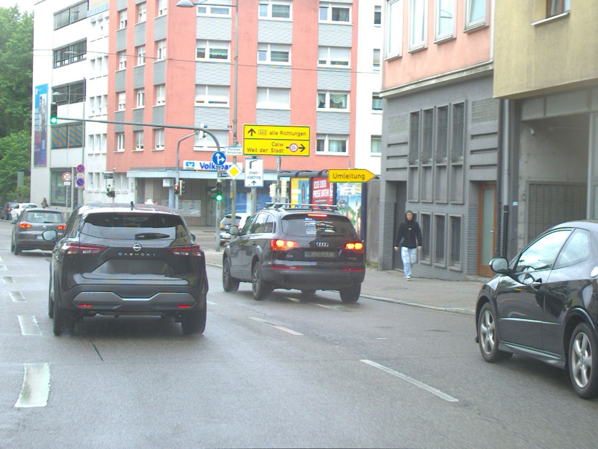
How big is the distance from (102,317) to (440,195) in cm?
1991

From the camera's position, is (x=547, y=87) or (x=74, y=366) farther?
(x=547, y=87)

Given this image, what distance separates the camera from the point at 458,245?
31801 mm

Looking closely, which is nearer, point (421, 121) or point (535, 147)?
point (535, 147)

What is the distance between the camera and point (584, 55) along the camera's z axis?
23.4 metres

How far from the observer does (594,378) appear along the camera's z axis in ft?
32.9

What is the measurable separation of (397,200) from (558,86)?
1358 centimetres

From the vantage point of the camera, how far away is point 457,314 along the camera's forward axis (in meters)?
21.0

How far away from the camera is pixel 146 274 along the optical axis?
14457mm

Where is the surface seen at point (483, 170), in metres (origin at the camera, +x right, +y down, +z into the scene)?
(4.36, -1.26, 30.20)

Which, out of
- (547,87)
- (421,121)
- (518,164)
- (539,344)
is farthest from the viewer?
(421,121)

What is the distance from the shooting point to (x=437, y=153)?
3384 cm

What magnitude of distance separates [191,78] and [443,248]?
48191mm

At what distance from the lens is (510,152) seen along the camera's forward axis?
92.6 ft

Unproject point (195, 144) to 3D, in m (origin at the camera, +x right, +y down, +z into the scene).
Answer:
(-6.42, -4.92, 79.24)

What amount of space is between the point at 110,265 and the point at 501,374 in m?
4.75

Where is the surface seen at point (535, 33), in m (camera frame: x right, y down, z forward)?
(4.76, -3.82, 25.75)

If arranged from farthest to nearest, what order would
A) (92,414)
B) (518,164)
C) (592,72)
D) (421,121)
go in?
(421,121) > (518,164) > (592,72) > (92,414)

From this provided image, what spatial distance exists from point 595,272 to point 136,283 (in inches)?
232

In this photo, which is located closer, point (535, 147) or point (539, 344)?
point (539, 344)

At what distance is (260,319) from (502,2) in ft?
42.3

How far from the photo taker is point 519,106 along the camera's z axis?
2760 centimetres

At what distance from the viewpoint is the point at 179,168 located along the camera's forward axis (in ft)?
260
